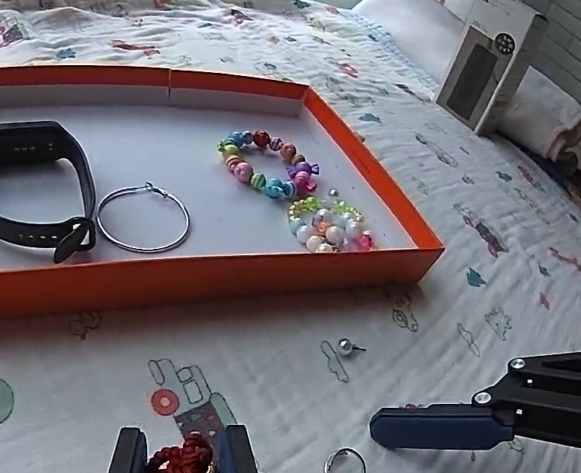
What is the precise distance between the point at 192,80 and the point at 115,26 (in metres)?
0.161

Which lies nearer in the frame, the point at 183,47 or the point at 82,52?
the point at 82,52

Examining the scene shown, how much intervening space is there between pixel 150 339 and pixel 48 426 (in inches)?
2.29

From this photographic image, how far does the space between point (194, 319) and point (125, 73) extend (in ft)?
0.660

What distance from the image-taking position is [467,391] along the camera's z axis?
236mm

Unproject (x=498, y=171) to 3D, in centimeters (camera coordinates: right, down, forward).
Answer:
(23.5, -7.9, 49.8)

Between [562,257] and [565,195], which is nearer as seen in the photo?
[562,257]

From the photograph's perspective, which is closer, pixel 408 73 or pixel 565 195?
pixel 565 195

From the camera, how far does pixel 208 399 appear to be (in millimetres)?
179

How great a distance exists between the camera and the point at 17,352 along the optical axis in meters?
0.162

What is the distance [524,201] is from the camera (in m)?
0.464

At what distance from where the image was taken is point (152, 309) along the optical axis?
0.664ft

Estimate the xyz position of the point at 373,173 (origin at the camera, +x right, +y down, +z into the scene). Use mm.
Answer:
(57, -44, 324)

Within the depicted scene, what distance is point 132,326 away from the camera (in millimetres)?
192

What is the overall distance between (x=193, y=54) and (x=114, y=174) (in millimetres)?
228

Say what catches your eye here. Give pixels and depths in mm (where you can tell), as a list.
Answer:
- white box (491, 68): 515 mm
- hoop (144, 217)
- black band (30, 184)
- orange tray (139, 285): 188 mm
- red knotted cord bracelet (189, 471)

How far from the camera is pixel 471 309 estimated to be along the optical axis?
291mm

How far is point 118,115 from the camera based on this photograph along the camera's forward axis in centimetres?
31.0
